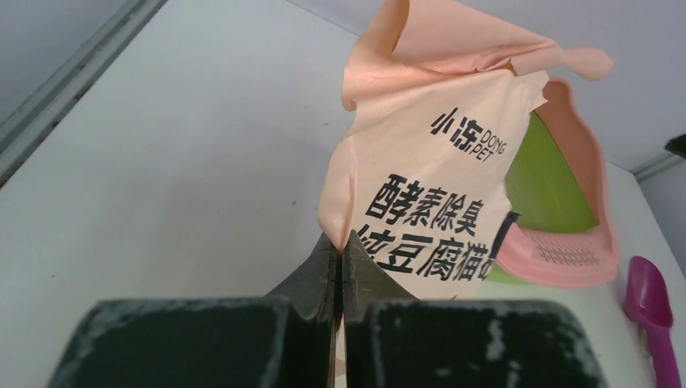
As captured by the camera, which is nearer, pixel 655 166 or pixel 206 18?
pixel 206 18

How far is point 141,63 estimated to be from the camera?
1.430 feet

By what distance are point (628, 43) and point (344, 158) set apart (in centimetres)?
81.1

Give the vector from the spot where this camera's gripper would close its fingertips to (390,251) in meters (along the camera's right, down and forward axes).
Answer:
(0.024, 0.010, 0.023)

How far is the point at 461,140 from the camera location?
0.15 metres

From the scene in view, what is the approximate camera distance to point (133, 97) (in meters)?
0.41

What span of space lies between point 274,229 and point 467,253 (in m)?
0.24

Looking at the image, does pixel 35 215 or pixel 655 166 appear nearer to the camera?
pixel 35 215

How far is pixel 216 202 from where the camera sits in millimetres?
385

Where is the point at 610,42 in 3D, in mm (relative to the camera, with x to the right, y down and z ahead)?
(508, -293, 658)

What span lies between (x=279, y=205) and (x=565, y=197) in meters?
0.45

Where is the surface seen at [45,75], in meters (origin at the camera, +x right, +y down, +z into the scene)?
(-0.340, -0.136, 0.391)

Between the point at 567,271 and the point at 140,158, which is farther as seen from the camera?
the point at 567,271

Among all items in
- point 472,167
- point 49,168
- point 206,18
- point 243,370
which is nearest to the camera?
point 243,370

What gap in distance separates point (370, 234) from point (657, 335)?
0.64 m

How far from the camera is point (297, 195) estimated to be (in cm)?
43.3

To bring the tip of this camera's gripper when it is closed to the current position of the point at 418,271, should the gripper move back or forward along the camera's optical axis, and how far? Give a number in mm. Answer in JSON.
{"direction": "forward", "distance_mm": 44}

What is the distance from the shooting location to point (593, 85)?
0.73m

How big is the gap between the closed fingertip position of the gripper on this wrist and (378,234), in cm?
1.9

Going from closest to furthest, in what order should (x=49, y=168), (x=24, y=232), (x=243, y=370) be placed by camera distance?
(x=243, y=370)
(x=24, y=232)
(x=49, y=168)

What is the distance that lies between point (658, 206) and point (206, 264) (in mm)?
1062

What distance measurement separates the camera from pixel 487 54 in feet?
0.41

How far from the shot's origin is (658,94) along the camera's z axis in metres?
0.73

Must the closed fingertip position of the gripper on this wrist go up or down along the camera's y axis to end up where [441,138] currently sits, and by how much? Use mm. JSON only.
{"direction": "up", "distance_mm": 41}

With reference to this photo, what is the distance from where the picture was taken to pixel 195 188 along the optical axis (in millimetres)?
382

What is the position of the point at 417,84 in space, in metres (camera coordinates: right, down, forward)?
(0.026, -0.039, 0.122)

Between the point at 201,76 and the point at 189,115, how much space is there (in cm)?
7.3
